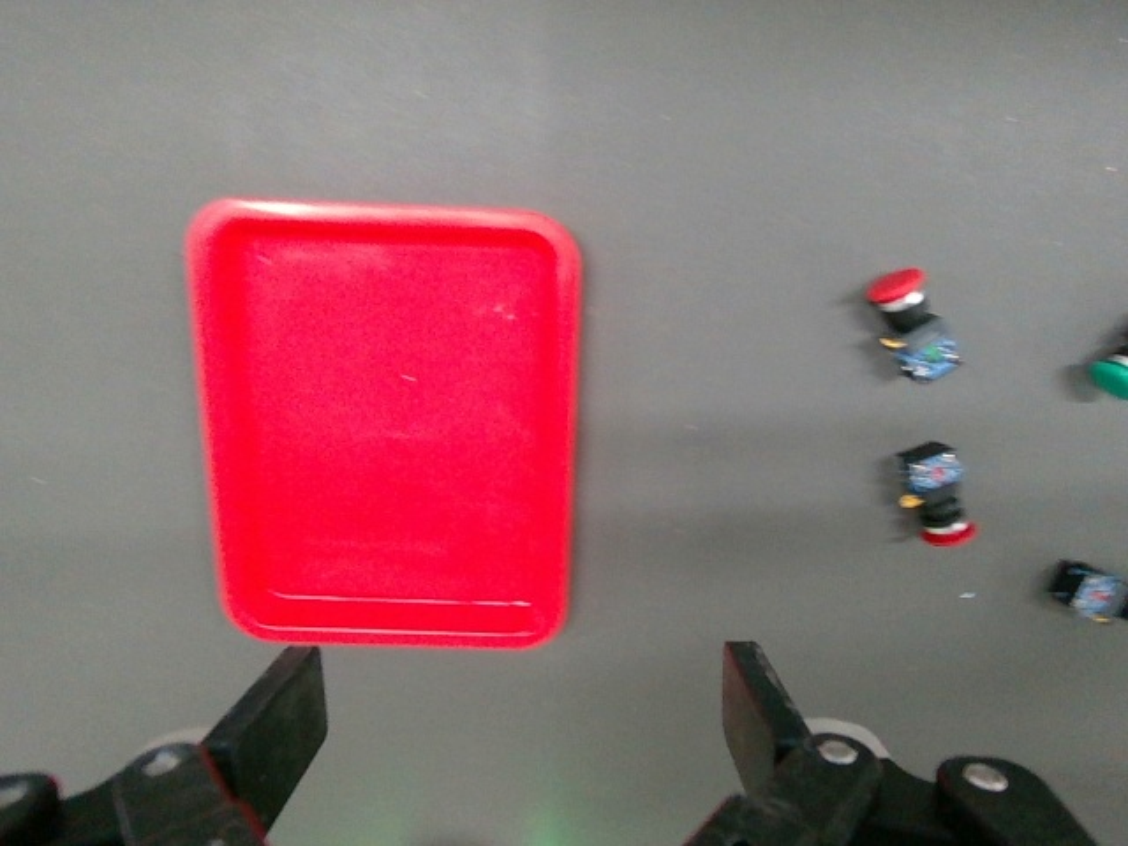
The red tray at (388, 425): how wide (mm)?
271
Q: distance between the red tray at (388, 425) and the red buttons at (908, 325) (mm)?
387
